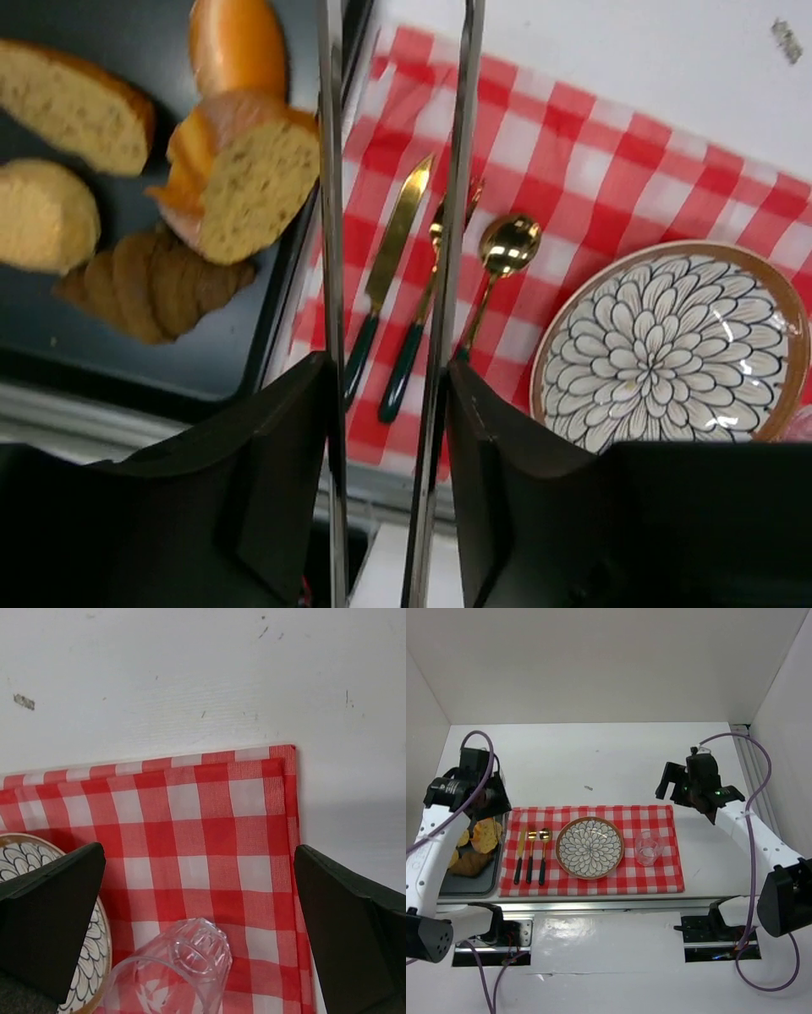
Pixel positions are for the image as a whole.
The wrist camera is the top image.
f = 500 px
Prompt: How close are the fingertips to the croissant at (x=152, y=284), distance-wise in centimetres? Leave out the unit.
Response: 20.8

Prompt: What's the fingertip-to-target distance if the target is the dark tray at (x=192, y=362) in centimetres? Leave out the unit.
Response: 25.6

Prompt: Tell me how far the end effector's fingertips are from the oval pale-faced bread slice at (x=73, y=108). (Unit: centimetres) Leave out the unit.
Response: 25.9

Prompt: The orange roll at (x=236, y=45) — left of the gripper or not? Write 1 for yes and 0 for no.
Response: 1

